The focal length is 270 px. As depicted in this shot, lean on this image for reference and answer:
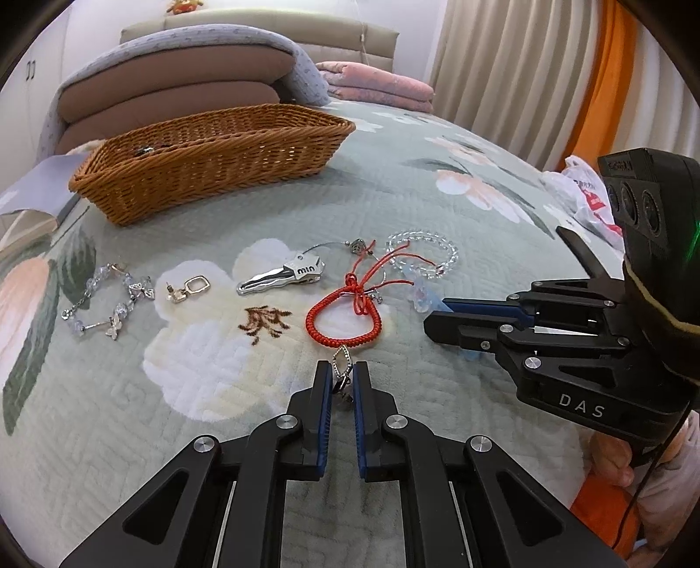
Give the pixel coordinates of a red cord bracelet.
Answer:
[344, 313]

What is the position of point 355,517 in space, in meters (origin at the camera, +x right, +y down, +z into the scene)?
(0.004, 0.089, 0.084)

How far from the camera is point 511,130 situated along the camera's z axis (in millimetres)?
1292

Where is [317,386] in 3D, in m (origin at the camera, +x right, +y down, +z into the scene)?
(-0.010, 0.034, 0.100)

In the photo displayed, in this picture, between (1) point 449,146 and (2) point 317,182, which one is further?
(1) point 449,146

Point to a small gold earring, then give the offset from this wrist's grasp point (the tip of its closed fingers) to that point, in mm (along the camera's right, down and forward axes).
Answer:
(341, 362), offset (-1, -3, 1)

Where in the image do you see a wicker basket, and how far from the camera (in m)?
(210, 161), 0.181 m

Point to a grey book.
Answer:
(34,192)

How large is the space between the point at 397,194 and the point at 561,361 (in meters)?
0.246

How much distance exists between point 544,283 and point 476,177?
370 millimetres

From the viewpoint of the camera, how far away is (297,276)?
0.530 feet

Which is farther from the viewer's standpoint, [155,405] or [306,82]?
[306,82]

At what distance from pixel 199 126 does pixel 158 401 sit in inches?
13.53

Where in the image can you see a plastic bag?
(582, 196)

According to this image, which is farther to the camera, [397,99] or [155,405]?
[397,99]

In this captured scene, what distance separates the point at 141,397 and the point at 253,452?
0.264 ft

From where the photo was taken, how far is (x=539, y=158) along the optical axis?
1208 mm

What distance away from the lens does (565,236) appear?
0.323 metres

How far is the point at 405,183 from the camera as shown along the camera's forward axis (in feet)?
1.006

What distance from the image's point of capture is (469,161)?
0.501 meters

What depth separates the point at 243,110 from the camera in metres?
0.293

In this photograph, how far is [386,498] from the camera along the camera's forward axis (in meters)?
0.091

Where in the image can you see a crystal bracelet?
(109, 301)
